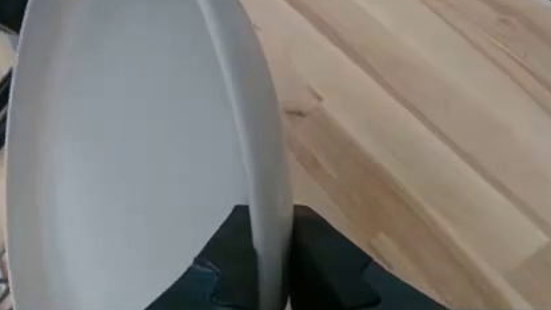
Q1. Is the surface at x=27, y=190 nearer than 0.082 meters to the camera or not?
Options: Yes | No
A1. No

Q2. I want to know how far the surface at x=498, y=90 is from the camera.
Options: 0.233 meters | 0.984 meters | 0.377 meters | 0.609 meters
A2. 0.377 meters

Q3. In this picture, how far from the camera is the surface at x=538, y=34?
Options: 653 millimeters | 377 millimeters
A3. 377 millimeters

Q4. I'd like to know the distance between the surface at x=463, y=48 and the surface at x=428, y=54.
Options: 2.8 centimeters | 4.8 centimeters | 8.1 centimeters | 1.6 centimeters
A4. 2.8 centimeters

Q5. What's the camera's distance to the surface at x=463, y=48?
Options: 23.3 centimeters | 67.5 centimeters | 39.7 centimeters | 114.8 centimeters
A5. 39.7 centimeters

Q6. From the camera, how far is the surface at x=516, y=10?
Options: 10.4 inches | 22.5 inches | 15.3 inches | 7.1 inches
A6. 15.3 inches

